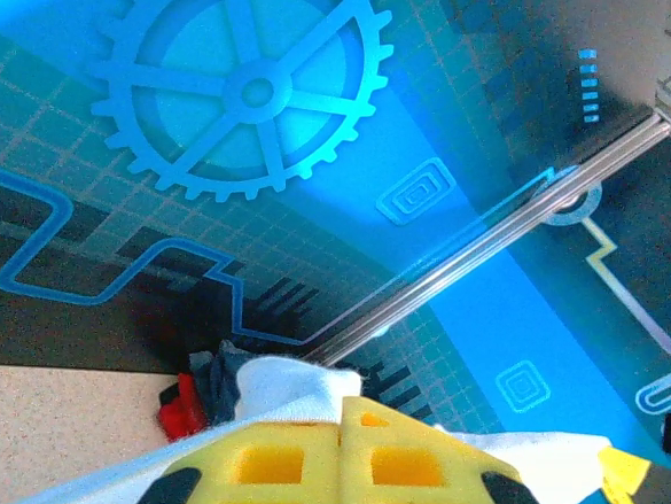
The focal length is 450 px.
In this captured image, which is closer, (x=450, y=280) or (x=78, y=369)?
(x=78, y=369)

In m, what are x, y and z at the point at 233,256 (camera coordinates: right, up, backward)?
(-0.140, -0.006, -0.613)

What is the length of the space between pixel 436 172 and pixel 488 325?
1.166 feet

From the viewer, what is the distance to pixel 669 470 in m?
0.392

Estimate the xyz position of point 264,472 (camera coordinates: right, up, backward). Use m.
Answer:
(-0.011, -0.035, -0.071)

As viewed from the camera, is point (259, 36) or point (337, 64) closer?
point (259, 36)

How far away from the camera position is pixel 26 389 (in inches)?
22.63

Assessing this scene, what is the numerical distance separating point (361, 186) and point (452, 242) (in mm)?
322

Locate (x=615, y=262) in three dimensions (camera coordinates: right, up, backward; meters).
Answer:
(0.485, -0.018, -0.769)

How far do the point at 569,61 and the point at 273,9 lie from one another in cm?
41.6

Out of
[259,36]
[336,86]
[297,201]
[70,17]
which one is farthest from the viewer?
[297,201]

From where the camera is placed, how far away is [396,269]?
33.61 inches

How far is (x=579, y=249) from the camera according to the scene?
2.635ft

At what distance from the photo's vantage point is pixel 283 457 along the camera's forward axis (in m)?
0.070

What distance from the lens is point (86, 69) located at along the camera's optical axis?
1.126 feet

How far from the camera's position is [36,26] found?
30.7 centimetres

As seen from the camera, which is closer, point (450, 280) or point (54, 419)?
point (54, 419)

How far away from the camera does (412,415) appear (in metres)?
0.886

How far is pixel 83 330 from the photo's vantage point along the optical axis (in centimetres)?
58.9

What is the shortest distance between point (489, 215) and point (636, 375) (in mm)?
354

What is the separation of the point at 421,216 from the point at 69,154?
0.512 m

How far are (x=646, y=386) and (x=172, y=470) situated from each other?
84.3 cm

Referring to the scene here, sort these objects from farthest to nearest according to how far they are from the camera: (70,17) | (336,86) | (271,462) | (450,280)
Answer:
1. (450,280)
2. (336,86)
3. (70,17)
4. (271,462)
